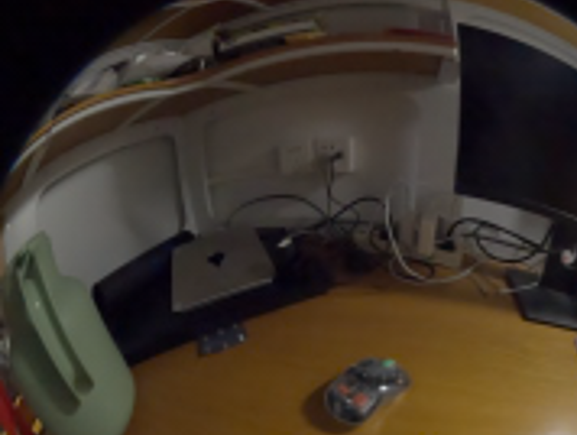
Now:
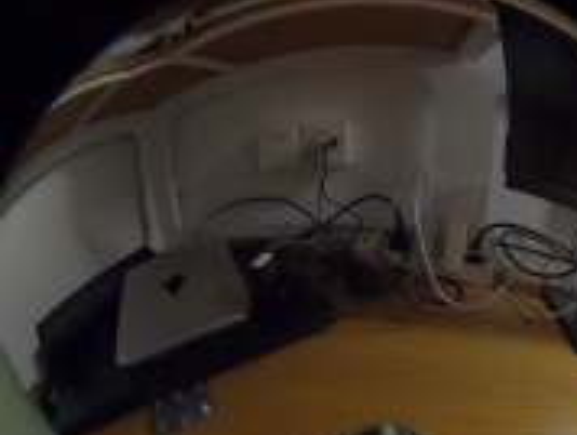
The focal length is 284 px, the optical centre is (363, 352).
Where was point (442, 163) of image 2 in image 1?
[425, 171]
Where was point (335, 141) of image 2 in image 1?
[340, 153]
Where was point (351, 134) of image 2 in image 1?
[354, 147]
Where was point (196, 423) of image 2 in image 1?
[233, 347]
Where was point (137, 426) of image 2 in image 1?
[187, 352]
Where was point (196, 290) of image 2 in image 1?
[234, 263]
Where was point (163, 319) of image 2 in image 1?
[211, 282]
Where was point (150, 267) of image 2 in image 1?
[195, 247]
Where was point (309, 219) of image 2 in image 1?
[319, 213]
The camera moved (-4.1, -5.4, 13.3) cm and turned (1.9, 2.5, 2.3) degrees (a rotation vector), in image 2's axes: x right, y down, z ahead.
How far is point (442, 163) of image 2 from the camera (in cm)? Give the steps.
In image 1: (425, 171)
Lens distortion: too large to triangulate
Estimated depth ≈ 40.6 cm
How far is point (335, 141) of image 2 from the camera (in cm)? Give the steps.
In image 1: (340, 153)
Lens distortion: too large to triangulate
Estimated depth ≈ 37.9 cm
